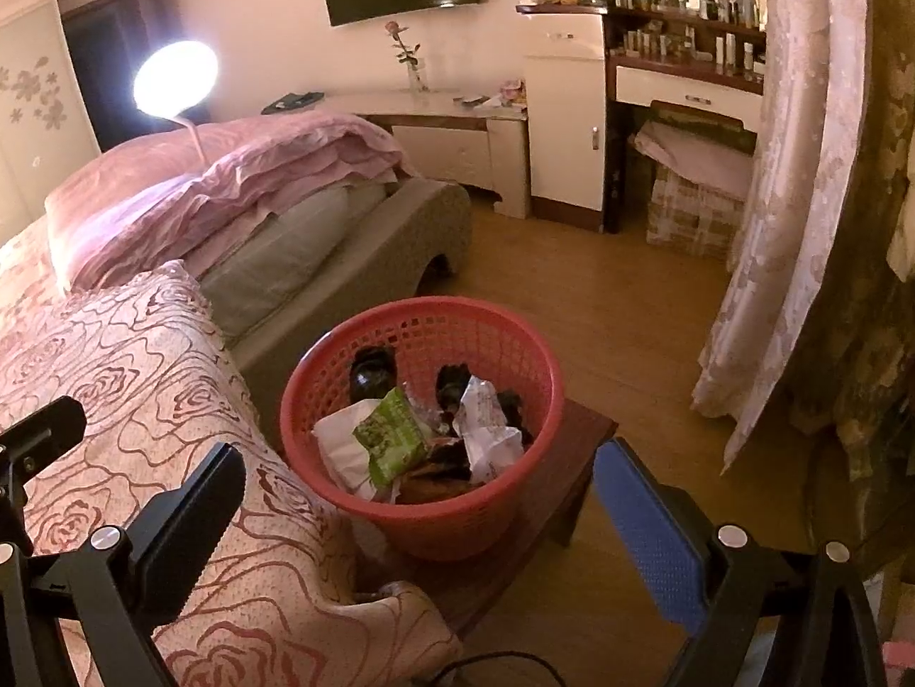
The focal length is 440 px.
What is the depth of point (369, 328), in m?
0.383
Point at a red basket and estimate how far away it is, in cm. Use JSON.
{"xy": [437, 331], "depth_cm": 38.5}
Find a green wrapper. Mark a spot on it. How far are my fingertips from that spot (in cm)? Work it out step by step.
Where the fingertips would meet: at (422, 447), depth ≈ 12.9 cm
Green wrapper: at (394, 441), depth ≈ 30.4 cm
Ahead = object depth − fingertip depth = 30.4 − 12.9 = 17.5 cm
Right of the fingertips ≈ -1.9 cm
Down from the fingertips ≈ 4.5 cm
Straight-line distance = √(ahead² + right² + down²) = √(17.5² + (-1.9)² + 4.5²) = 18.2 cm
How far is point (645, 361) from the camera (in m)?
0.968
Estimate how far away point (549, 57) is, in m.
1.127
